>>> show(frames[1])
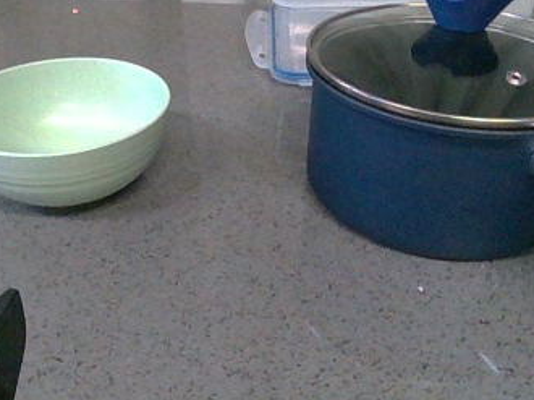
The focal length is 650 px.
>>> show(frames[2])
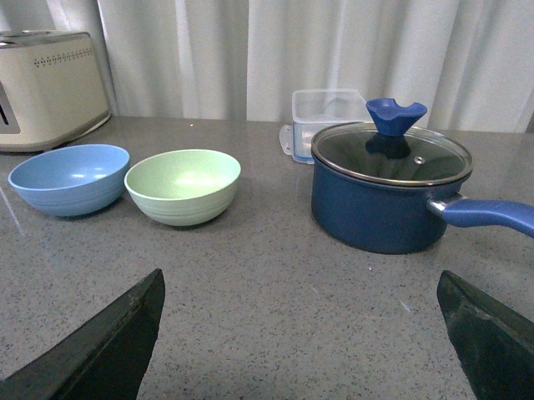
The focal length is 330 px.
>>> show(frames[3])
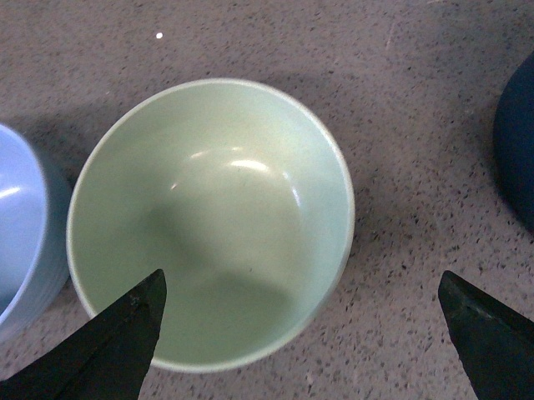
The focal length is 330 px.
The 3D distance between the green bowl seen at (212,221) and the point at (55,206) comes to 81 mm.
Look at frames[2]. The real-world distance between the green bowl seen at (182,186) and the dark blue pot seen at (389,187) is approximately 267 mm.
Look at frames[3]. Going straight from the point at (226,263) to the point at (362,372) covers 92 mm.
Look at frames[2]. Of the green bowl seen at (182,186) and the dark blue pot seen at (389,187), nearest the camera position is the dark blue pot.
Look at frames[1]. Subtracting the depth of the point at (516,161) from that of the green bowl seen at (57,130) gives 118 mm.
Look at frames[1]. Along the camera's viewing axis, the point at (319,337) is 307 mm out.
